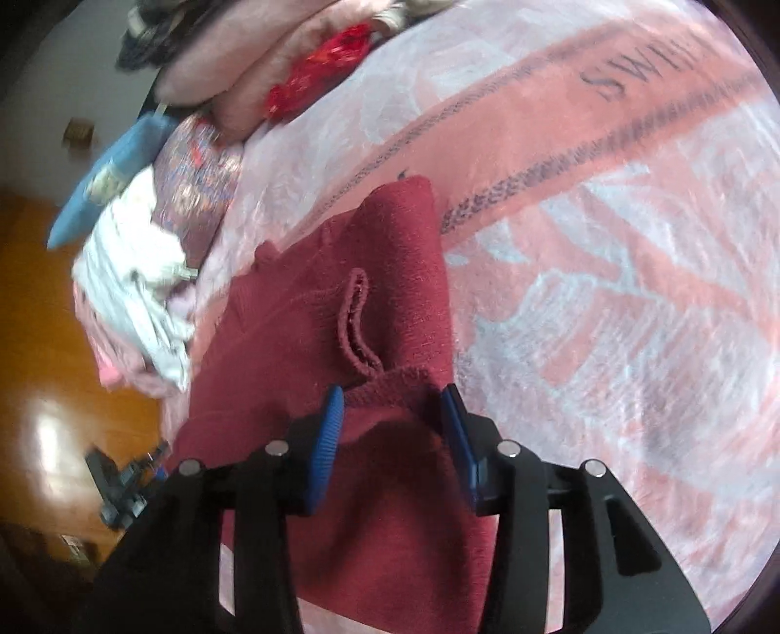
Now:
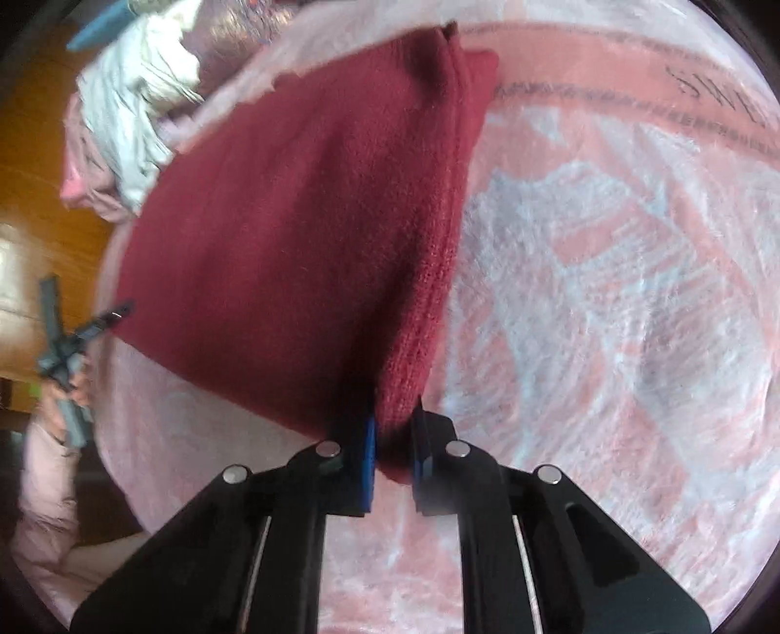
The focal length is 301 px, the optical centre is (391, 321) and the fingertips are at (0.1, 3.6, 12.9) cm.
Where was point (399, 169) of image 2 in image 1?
[392, 341]
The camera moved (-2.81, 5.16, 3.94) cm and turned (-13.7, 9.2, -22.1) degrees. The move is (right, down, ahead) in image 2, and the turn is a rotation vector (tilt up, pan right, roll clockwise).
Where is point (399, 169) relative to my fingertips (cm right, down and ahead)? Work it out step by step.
Match in image 1: (392, 341)
Lens distortion: too large to triangulate
Estimated depth ~ 14.3 cm
Right of the camera ~ 0.4 cm
Down from the camera ~ -7.9 cm
From the fingertips = (right, down, depth) - fingertips = (0.4, -7.9, 14.3) - (0.1, 3.6, 12.9) = (0.3, -11.5, 1.4) cm
Between the fingers? no
